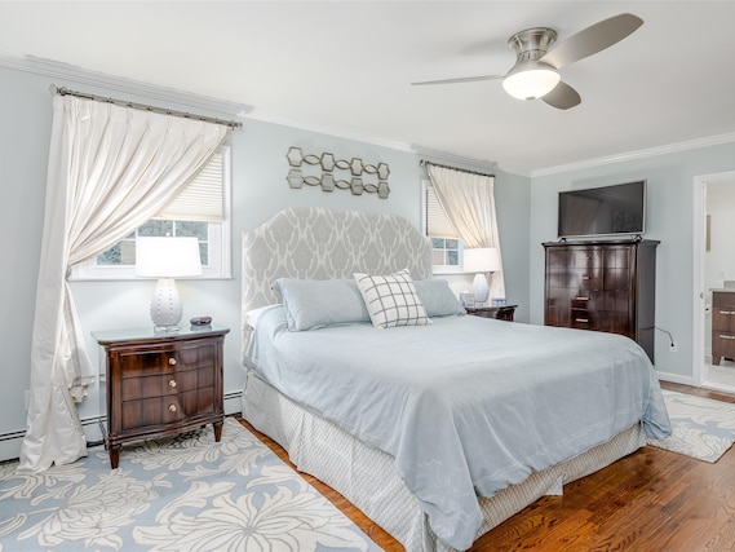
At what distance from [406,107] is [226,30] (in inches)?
61.6

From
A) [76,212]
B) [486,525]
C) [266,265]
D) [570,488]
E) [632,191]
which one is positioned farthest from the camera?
[632,191]

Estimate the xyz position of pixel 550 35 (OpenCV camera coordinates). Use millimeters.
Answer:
(995, -1303, 2379)

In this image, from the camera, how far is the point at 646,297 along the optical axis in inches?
181

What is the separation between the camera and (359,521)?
6.75ft

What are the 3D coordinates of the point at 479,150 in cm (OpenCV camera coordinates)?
(125, -139, 488)

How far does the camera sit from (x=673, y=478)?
8.13 ft

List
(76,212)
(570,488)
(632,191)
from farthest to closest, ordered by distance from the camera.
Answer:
(632,191) > (76,212) > (570,488)

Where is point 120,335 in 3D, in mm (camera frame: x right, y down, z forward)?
(-1521, 366, 2726)

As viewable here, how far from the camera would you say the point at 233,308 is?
353cm

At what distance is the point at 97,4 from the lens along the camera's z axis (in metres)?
2.14

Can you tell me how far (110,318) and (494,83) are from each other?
311 cm

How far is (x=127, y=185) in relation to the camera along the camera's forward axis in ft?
9.88

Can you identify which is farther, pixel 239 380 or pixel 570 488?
pixel 239 380

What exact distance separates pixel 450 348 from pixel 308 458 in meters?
1.04

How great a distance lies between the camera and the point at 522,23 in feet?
7.52

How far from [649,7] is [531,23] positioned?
54 cm

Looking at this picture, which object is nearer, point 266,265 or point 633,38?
point 633,38

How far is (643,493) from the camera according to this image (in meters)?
2.32

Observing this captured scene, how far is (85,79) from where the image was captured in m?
2.88

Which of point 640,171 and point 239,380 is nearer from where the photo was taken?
point 239,380

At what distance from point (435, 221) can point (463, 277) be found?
2.58ft

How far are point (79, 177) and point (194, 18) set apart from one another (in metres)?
1.32
